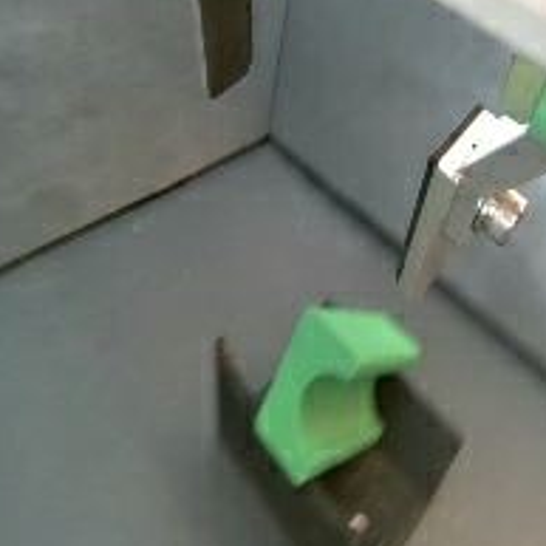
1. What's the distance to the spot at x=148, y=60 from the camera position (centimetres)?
45.1 centimetres.
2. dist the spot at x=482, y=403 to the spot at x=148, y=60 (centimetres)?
39.2 centimetres.
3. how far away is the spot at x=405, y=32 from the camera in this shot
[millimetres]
463 millimetres.
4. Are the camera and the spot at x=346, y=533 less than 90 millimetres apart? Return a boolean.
False
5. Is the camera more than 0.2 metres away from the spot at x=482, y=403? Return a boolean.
True
